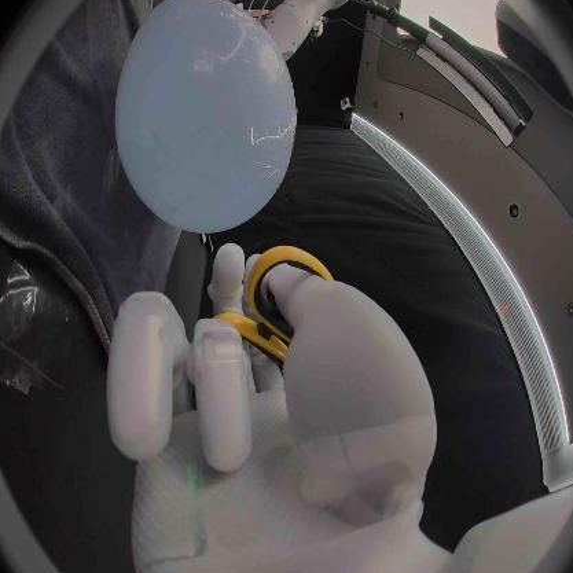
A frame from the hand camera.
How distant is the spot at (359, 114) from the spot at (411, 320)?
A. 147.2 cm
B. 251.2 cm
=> B. 251.2 cm
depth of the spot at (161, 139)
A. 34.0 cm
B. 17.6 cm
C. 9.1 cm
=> C. 9.1 cm
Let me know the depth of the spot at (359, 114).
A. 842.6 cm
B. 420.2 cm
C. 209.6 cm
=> C. 209.6 cm
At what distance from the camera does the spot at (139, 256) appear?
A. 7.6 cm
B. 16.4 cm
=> B. 16.4 cm
